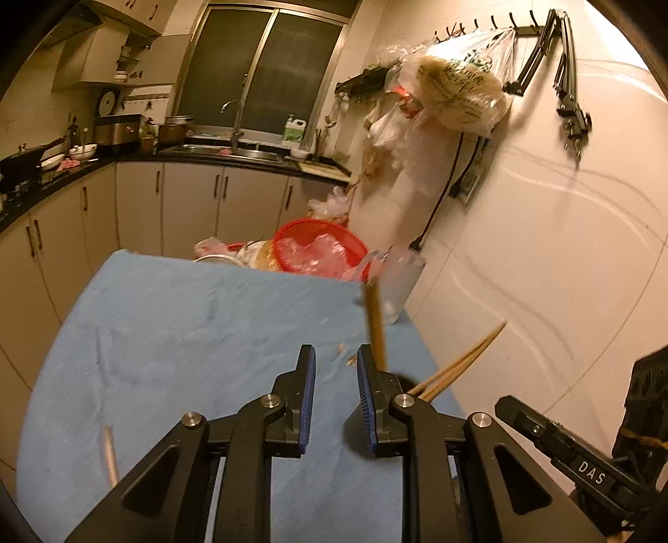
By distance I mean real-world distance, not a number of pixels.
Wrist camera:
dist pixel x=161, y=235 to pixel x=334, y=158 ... 1245mm
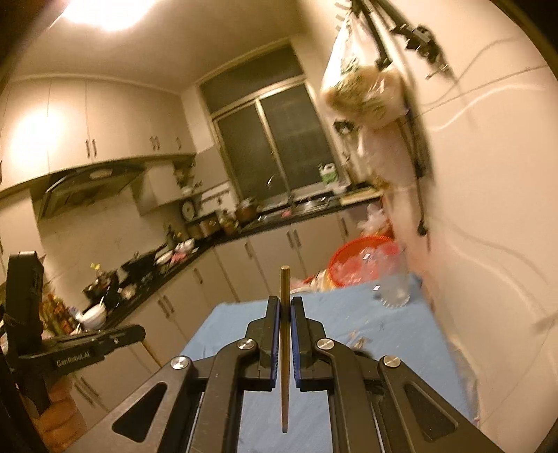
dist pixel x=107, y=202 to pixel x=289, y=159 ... 1739mm
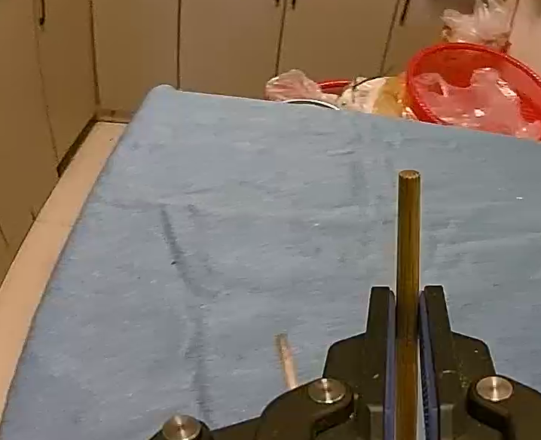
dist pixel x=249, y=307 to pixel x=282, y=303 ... 28mm
